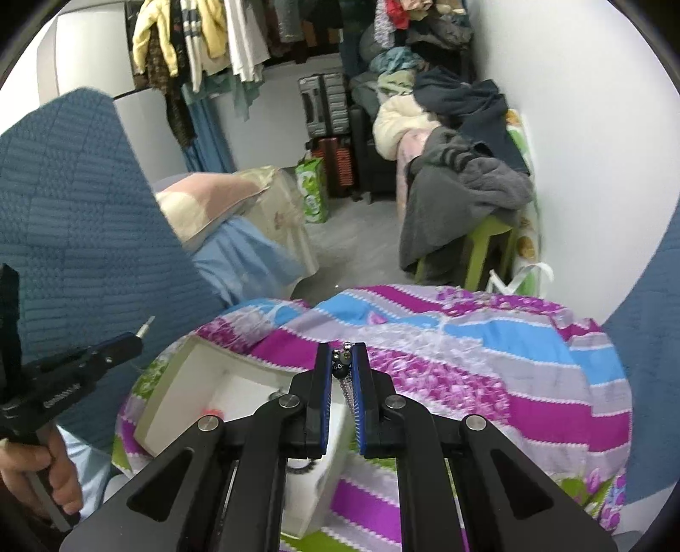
<question>Can you tell me whether the spot at (286, 241) or the spot at (262, 370) is closer to the camera?</question>
<answer>spot at (262, 370)</answer>
<question>Can you tell if the spot at (151, 201) is more than 0.2 meters away from the camera? Reply YES or NO.</question>
<answer>YES</answer>
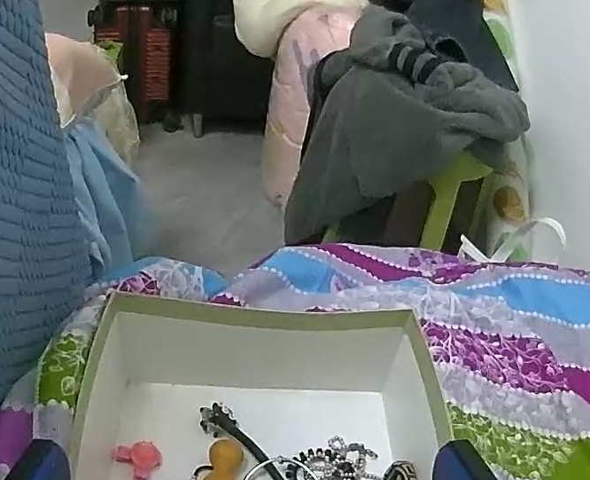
<question>Can you tell me whether the spot at (325, 30) or the spot at (325, 388) is closer to the camera?</question>
<answer>spot at (325, 388)</answer>
<question>Can you tell if the spot at (440, 169) is more than 0.71 meters away from the camera? Reply YES or NO.</question>
<answer>YES</answer>
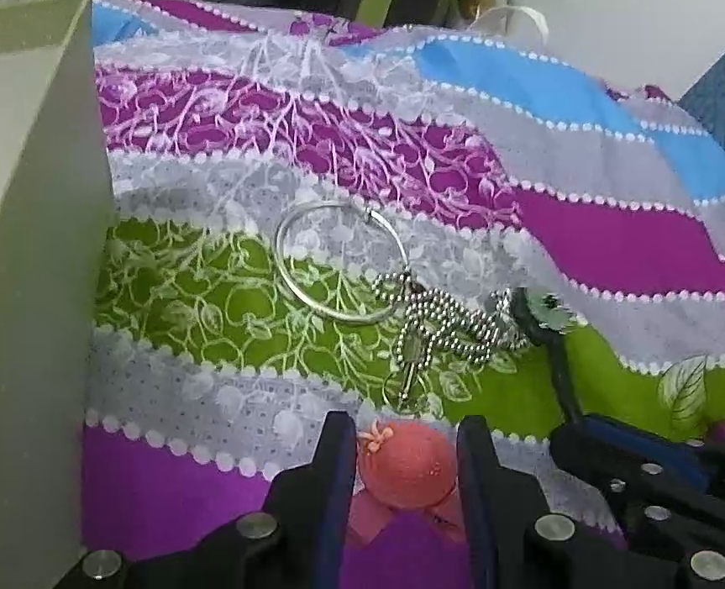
<question>Can you tell me whether the spot at (273, 13) or the spot at (590, 515) is closer to the camera?</question>
<answer>spot at (590, 515)</answer>
<question>Can you tell if the spot at (388, 137) is more than 0.6 meters away from the camera? Reply YES or NO.</question>
<answer>NO</answer>
